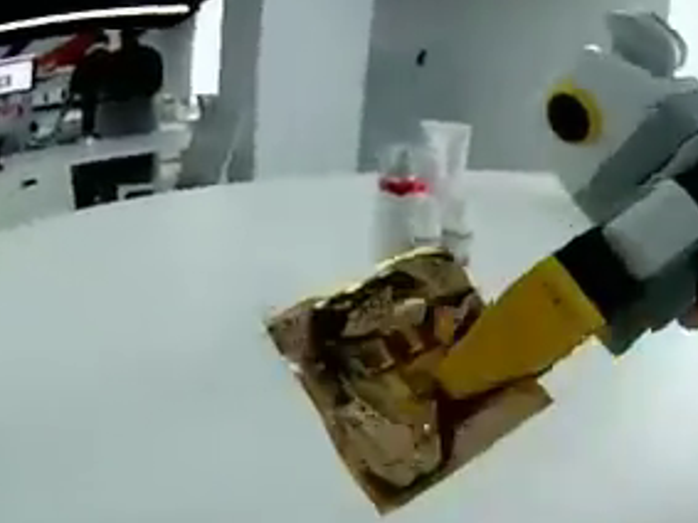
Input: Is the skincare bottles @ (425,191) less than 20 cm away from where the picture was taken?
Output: no
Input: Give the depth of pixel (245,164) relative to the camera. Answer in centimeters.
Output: Roughly 307.3 cm.
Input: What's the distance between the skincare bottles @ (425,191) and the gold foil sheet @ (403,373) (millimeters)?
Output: 362 mm
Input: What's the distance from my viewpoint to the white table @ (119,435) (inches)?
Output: 12.6 in, roughly.
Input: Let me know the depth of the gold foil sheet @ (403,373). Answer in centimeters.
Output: It's 13.9 cm away.
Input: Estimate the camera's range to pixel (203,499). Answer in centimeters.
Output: 26.6 cm from the camera.
